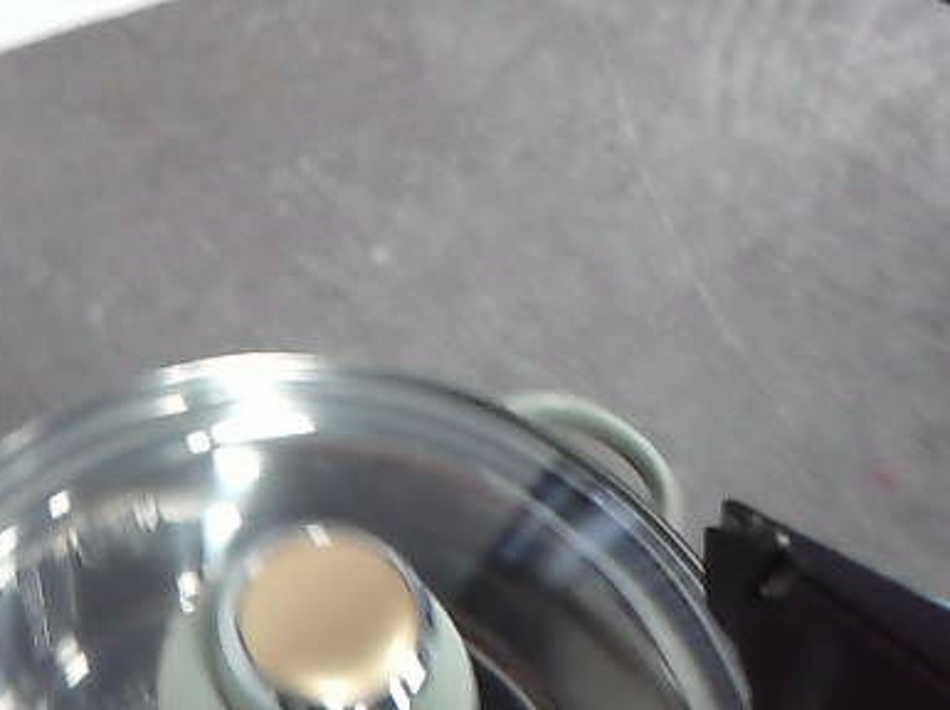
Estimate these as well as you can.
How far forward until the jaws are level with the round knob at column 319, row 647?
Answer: 81 millimeters
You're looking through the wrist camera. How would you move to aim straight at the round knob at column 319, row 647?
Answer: left: 4 millimeters, then down: 75 millimeters
